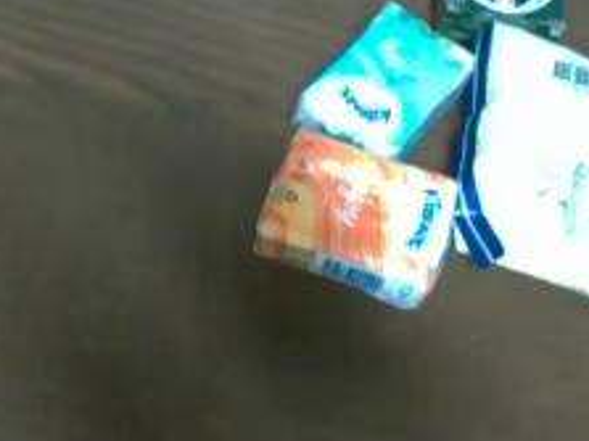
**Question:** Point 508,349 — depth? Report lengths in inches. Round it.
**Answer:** roughly 14 inches

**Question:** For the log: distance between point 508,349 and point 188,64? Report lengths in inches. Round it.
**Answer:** roughly 8 inches

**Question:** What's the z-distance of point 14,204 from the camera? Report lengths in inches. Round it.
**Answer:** roughly 14 inches

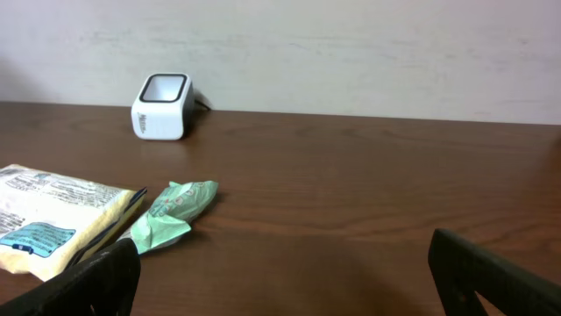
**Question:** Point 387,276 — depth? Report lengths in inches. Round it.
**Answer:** roughly 11 inches

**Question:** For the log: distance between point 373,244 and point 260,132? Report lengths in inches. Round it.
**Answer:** roughly 12 inches

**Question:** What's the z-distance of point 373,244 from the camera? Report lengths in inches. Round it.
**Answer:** roughly 12 inches

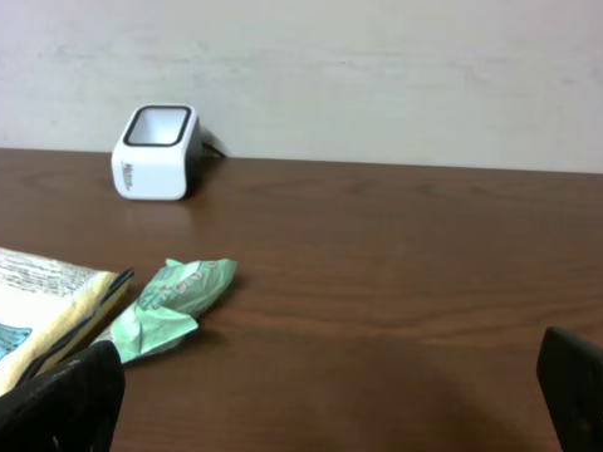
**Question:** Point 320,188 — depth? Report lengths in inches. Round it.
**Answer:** roughly 21 inches

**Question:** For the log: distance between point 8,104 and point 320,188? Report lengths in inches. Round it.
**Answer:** roughly 19 inches

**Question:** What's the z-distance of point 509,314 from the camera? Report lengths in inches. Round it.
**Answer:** roughly 13 inches

